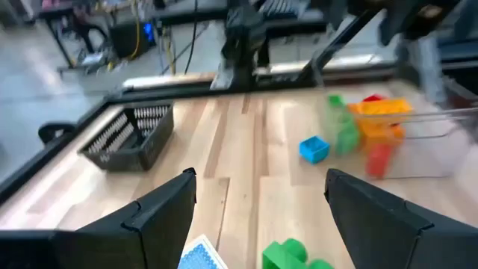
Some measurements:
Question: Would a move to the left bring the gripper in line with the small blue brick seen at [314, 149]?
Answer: No.

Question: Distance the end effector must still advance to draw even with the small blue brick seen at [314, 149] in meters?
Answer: Approximately 0.231 metres.

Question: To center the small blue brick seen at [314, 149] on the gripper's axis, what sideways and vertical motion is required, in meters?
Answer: 0.096 metres right, 0.084 metres down.

